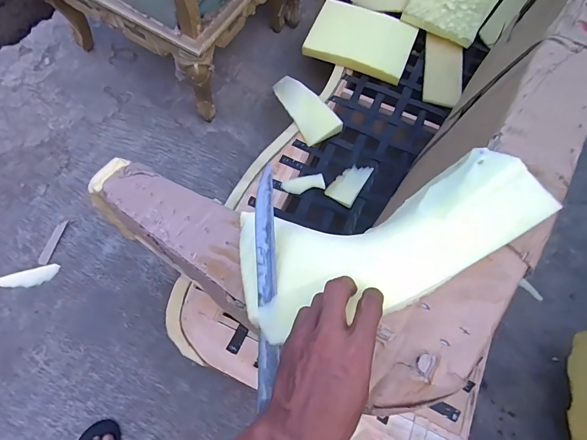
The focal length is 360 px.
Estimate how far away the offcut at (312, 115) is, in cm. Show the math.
Opposite edges: (286, 75), (326, 139)
True span ≈ 25.0 cm
Span in pixels = √((326 - 286)² + (139 - 75)²) = 75 px
Depth = focal length × true span / span in pixels = 360 × 25.0 / 75 = 120.0 cm
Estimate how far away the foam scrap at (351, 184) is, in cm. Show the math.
Opposite edges: (368, 166), (344, 206)
True span ≈ 13.8 cm
Span in pixels = √((368 - 344)² + (206 - 166)²) = 47 px
Depth = focal length × true span / span in pixels = 360 × 13.8 / 47 = 105.7 cm
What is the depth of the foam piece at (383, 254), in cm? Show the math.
Opposite edges: (242, 290), (559, 202)
True span ≈ 36.4 cm
Span in pixels = √((559 - 242)² + (290 - 202)²) = 329 px
Depth = focal length × true span / span in pixels = 360 × 36.4 / 329 = 39.8 cm
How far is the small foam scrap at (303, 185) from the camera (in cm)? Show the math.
Opposite edges: (281, 189), (324, 180)
True span ≈ 12.9 cm
Span in pixels = √((324 - 281)² + (189 - 180)²) = 44 px
Depth = focal length × true span / span in pixels = 360 × 12.9 / 44 = 105.5 cm
